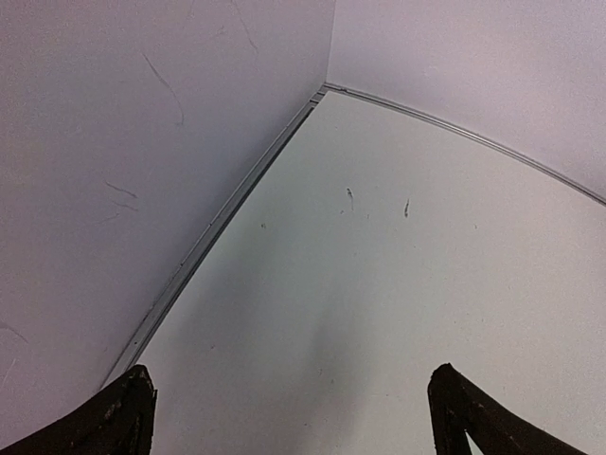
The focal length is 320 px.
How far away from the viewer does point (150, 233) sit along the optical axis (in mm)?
224

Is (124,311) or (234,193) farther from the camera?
(234,193)

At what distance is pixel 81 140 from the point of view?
14.0 centimetres

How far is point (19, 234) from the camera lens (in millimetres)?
117

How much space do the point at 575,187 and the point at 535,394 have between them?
15.50 inches

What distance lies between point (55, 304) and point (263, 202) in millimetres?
218

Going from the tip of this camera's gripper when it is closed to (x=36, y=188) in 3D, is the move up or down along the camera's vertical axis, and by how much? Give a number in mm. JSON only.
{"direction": "up", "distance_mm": 68}

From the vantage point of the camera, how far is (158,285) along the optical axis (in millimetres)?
253

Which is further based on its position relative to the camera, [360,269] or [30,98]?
[360,269]

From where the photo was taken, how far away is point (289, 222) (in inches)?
12.18

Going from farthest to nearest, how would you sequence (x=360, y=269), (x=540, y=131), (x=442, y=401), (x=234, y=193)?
1. (x=540, y=131)
2. (x=234, y=193)
3. (x=360, y=269)
4. (x=442, y=401)

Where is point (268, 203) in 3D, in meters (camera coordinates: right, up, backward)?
(-0.027, 0.018, -0.324)

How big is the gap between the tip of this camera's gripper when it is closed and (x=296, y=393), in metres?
0.139

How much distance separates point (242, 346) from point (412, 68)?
0.451 m

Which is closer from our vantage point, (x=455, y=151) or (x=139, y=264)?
(x=139, y=264)

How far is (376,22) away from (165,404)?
20.88 inches

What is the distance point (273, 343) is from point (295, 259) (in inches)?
3.12

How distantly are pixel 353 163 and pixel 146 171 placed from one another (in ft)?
0.789

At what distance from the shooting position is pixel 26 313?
0.422 ft

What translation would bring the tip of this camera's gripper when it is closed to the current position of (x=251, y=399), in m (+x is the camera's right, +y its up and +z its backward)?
(-0.032, -0.076, -0.114)

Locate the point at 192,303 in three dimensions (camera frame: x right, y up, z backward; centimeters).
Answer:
(-8.4, -6.8, -25.2)

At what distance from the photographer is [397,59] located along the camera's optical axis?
17.35 inches

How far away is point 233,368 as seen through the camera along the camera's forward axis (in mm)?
221

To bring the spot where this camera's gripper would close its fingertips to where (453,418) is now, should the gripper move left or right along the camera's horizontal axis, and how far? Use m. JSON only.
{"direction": "right", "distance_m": 0.047}

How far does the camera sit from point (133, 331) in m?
0.232

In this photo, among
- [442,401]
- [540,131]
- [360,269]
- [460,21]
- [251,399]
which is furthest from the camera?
[540,131]

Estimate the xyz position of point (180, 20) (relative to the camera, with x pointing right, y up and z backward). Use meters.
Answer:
(-0.073, 0.128, -0.170)
